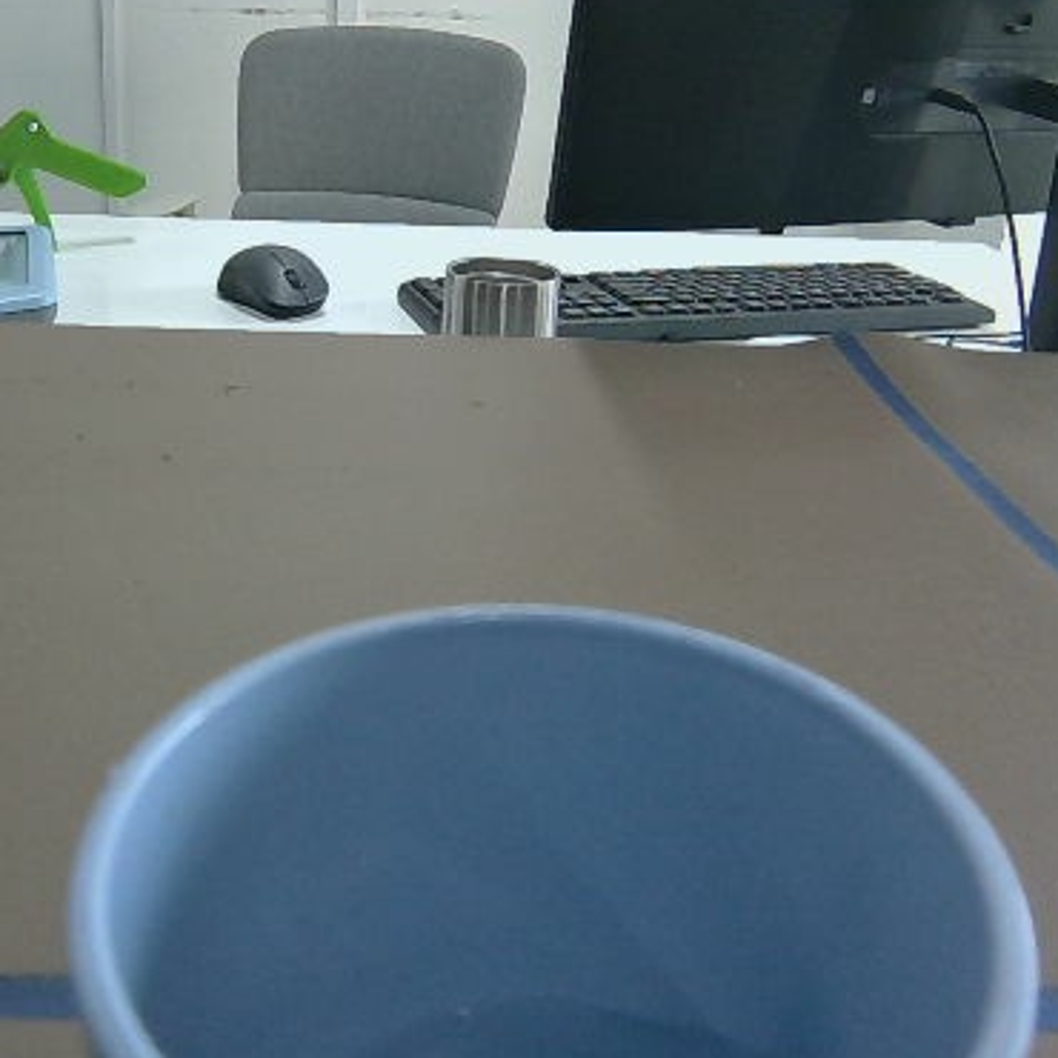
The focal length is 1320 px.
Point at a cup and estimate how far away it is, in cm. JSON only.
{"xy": [461, 842], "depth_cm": 16.6}
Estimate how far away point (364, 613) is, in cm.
36.8
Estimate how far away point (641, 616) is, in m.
0.372
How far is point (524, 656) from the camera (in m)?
0.167
